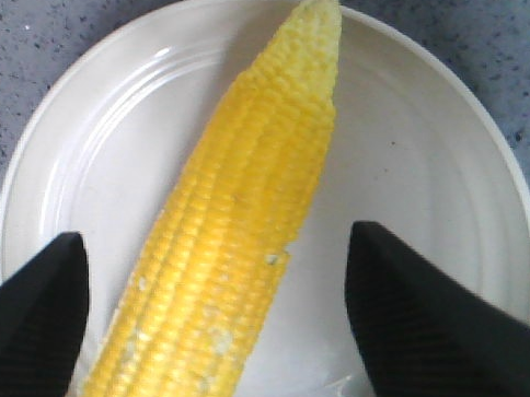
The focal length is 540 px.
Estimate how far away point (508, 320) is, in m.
0.080
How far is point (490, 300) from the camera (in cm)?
18.3
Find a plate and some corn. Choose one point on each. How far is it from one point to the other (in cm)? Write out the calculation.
Plate: at (422, 163), depth ≈ 19.1 cm
Corn: at (196, 302), depth ≈ 16.6 cm
Offset in the image plane ≈ 8.8 cm
Depth offset = 19.1 - 16.6 = 2.5 cm
Total distance = √(offset in the image plane² + depth offset²) = √(8.8² + 2.5²) = 9.1 cm
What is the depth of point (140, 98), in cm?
22.0
